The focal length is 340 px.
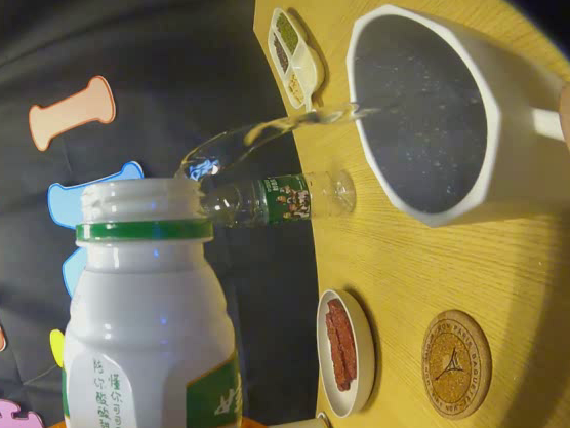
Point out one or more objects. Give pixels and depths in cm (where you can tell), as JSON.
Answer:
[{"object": "white bottle", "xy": [152, 362], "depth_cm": 6.6}, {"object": "white saucer", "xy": [344, 352], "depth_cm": 41.6}, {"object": "wooden table", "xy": [521, 270]}, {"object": "small clear bottle", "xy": [280, 200]}, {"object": "thin clear stream", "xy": [275, 130]}, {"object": "round cork coaster", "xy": [456, 364]}]

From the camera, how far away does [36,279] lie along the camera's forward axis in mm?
730

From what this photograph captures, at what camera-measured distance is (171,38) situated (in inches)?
29.27

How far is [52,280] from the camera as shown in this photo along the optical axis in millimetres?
734

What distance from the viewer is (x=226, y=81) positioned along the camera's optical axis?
769mm

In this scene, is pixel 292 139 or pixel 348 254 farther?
pixel 292 139

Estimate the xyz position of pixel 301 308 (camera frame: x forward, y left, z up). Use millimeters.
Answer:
(771, -47, -248)

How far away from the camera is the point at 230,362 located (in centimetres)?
8.3

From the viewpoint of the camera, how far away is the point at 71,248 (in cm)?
73.9

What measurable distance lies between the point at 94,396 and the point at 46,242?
2.922 ft

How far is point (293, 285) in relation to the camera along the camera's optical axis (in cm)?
77.4

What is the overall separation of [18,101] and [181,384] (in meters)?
1.05

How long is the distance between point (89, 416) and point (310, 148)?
2.008 ft

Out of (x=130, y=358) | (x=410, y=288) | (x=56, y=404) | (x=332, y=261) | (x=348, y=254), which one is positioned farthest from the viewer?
(x=56, y=404)

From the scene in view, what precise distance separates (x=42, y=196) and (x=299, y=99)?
0.71 meters

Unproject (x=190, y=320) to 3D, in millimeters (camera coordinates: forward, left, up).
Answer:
(76, 23, -30)

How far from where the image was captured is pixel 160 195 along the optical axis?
0.270ft
